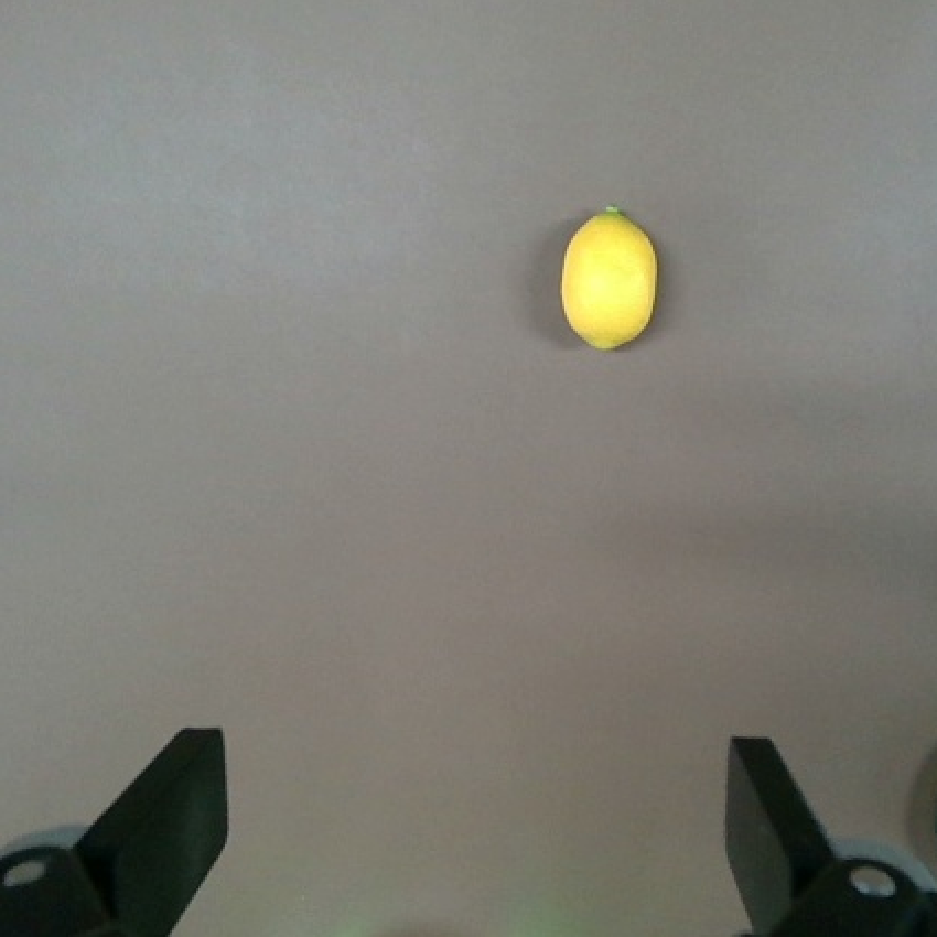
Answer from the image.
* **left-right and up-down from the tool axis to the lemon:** 2.3 inches to the right, then 6.0 inches up
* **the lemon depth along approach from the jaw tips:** 15.5 inches
